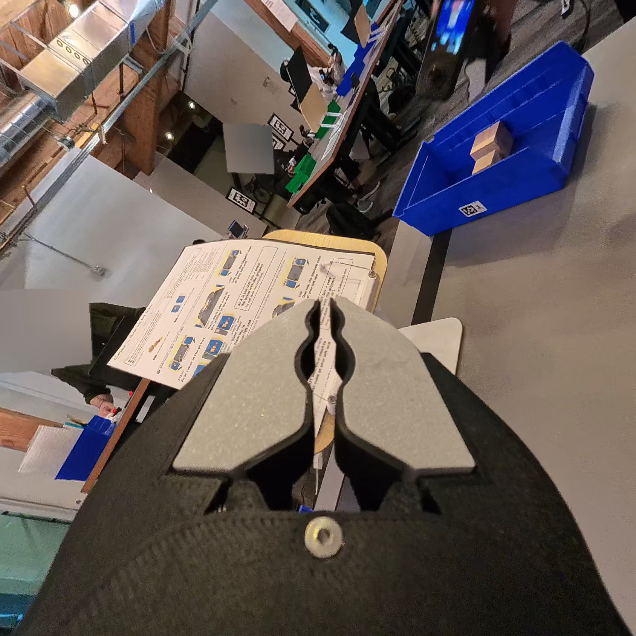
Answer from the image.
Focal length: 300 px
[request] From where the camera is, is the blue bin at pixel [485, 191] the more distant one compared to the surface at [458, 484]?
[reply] yes
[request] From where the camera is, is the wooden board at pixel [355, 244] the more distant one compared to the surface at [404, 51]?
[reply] no
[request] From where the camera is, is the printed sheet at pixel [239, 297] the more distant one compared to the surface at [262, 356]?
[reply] yes
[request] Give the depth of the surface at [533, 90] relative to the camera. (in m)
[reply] The depth is 0.522 m.
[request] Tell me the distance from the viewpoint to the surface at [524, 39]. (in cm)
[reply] I'd say 215.6 cm.
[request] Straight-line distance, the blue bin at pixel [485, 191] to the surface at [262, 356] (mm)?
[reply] Around 555 mm, point to point.
